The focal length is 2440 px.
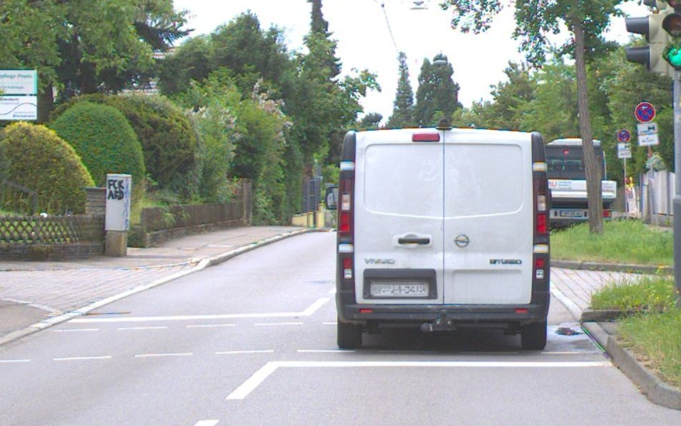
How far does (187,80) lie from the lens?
7213 centimetres

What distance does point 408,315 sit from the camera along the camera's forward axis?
20129 millimetres

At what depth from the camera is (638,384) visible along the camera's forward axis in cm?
1755

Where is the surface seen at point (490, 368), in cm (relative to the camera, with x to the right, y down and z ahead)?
(119, 122, 1930)

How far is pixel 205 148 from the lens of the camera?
58.7 meters

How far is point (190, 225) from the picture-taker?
5304 cm

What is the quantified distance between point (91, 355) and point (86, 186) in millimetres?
25899

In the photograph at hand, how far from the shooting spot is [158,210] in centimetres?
4966

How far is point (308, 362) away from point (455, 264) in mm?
1454

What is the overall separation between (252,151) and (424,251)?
4629cm

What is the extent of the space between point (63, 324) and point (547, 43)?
19.6m

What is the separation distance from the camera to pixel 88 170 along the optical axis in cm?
4766

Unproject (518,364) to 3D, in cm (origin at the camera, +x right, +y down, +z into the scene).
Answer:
(145, 123, 1984)

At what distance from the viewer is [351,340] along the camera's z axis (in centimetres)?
2300

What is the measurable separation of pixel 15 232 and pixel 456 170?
70.2ft

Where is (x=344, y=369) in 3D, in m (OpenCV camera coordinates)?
(0.03, 1.22, 19.32)

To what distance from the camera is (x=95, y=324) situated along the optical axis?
26.5 metres
